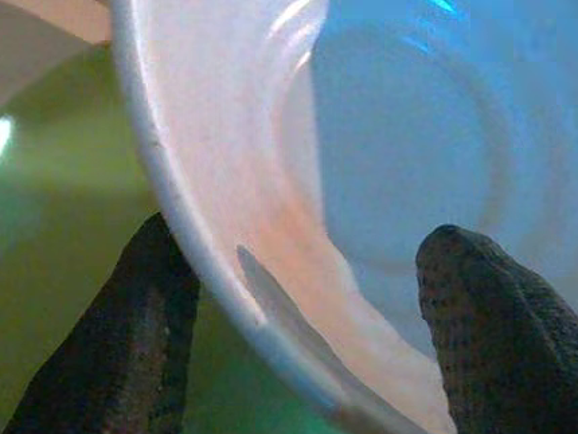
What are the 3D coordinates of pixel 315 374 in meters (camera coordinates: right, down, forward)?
(0.003, 0.021, 0.072)

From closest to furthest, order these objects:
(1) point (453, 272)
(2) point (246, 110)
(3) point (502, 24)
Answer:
(1) point (453, 272)
(2) point (246, 110)
(3) point (502, 24)

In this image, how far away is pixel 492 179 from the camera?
0.147m

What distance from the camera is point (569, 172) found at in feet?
0.486

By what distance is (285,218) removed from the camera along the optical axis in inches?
4.87

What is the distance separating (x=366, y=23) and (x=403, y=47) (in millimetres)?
12

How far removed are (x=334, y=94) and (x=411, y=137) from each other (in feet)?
0.076

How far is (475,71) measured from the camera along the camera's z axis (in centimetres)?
14.9

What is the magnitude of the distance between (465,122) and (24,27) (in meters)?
0.144

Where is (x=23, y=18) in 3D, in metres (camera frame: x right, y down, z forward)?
(-0.091, -0.068, 0.180)

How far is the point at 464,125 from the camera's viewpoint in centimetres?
14.7

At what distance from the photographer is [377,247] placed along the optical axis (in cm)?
13.3

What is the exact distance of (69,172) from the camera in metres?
0.132

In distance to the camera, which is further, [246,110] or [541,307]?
[246,110]

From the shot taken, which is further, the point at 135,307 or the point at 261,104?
the point at 261,104

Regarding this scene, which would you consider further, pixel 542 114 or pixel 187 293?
pixel 542 114

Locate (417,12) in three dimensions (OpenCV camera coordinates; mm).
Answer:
(34, -55, 147)

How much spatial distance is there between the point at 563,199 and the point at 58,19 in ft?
0.564

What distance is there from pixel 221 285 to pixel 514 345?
0.039m

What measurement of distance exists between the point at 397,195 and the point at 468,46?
4.7 centimetres

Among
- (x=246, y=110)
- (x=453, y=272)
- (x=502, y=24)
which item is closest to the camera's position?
(x=453, y=272)

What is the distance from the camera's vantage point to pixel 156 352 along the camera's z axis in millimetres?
68

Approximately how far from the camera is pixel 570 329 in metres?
0.070
